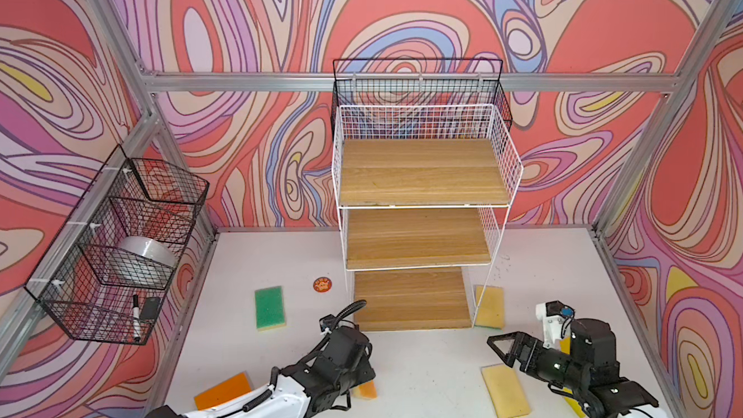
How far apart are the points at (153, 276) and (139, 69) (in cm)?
47.1
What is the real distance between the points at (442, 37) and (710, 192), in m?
0.655
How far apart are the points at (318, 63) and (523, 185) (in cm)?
64.9
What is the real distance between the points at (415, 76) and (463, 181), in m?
0.339
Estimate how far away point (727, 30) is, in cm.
83.0
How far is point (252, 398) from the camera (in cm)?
52.7
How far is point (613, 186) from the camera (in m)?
1.195
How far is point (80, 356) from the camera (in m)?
0.747
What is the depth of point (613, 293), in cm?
110.6
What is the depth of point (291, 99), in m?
0.978
